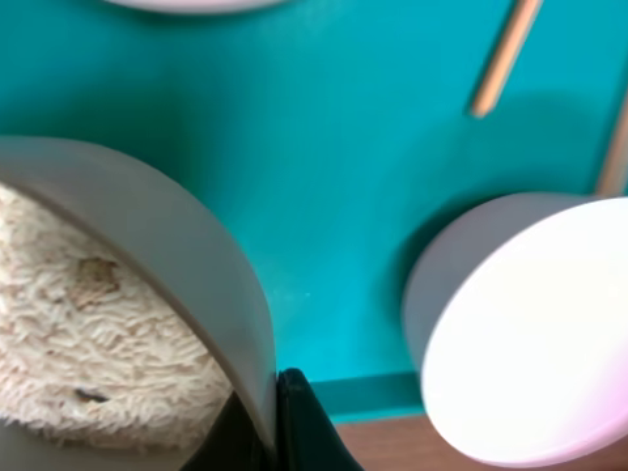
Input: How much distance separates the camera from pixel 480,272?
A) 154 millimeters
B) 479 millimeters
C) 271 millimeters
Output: A
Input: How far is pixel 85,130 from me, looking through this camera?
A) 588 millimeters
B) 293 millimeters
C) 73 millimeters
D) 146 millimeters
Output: D
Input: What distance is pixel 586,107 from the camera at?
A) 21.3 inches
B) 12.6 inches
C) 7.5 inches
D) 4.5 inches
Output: C
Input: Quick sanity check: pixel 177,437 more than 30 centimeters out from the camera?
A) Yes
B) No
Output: B
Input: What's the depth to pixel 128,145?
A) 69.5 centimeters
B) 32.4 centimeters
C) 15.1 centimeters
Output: C
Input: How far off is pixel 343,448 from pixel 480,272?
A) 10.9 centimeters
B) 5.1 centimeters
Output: A
